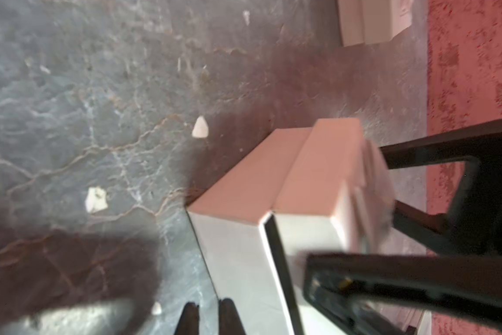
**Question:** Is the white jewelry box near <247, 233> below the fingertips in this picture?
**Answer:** no

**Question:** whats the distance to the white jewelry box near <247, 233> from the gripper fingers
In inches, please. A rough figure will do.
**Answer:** 1

